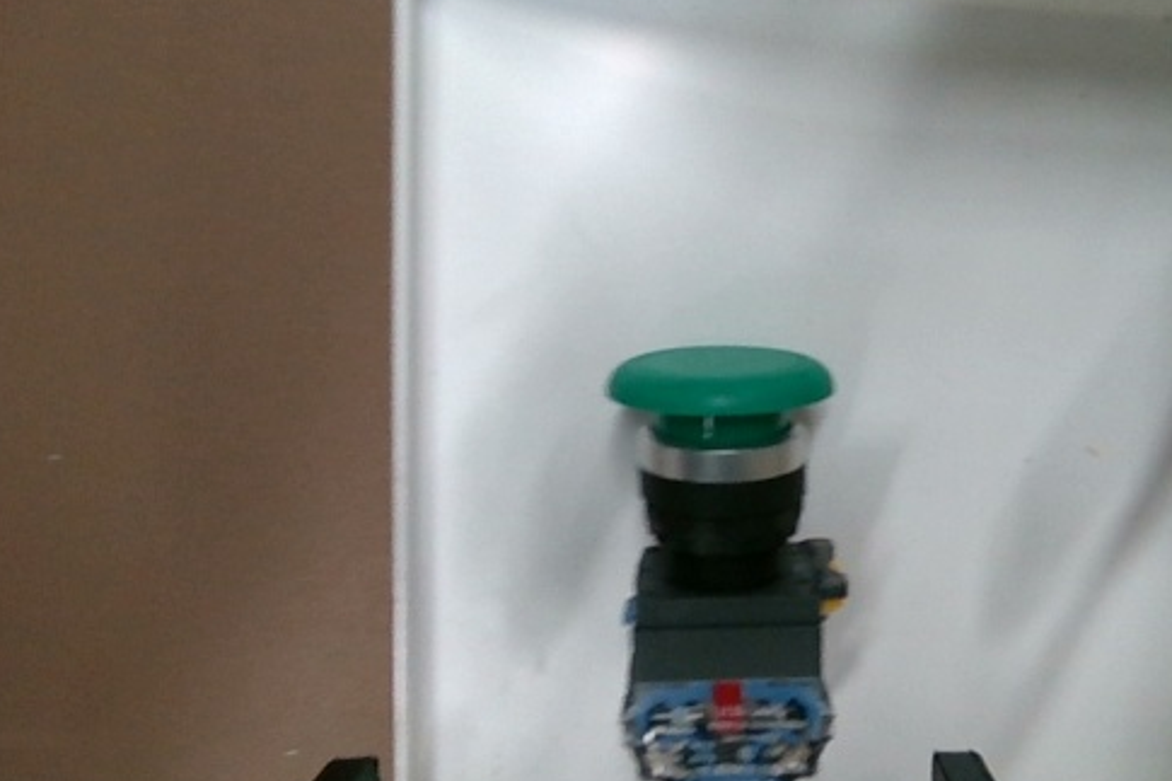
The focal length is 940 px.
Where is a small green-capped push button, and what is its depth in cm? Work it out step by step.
Position in the image: (716, 395)
Opposite edges: (612, 397), (825, 397)
Size in pixels = 825 − 612 = 213 px
True size ≈ 5.3 cm
Distance from the camera = focal length × true size ÷ size in pixels = 940 × 5.3 ÷ 213 = 23.4 cm
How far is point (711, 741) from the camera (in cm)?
20.8
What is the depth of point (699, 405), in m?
0.22
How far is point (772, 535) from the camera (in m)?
0.22
